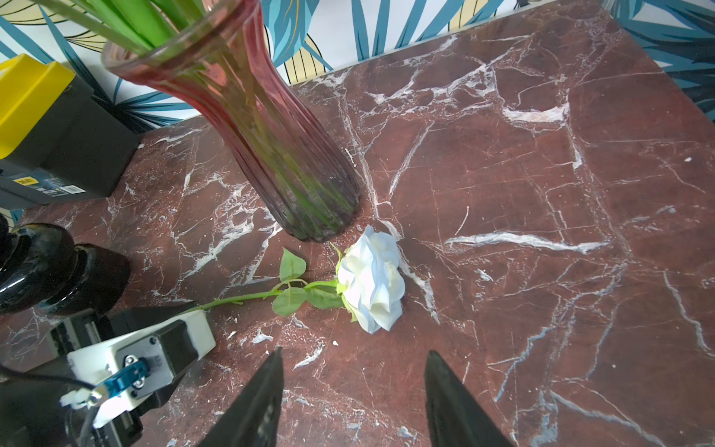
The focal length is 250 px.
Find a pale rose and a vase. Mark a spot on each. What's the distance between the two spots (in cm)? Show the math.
Pale rose: pixel (371, 280), depth: about 19.8 cm
Vase: pixel (212, 67), depth: about 13.3 cm
Gap across the image: about 15.0 cm
Depth gap = 19.8 - 13.3 = 6.5 cm
Total distance = sqrt(gap across the image^2 + depth gap^2) = sqrt(15.0^2 + 6.5^2) = 16.3 cm
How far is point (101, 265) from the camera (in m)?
0.344
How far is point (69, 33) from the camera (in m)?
0.422
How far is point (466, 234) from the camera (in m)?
0.256
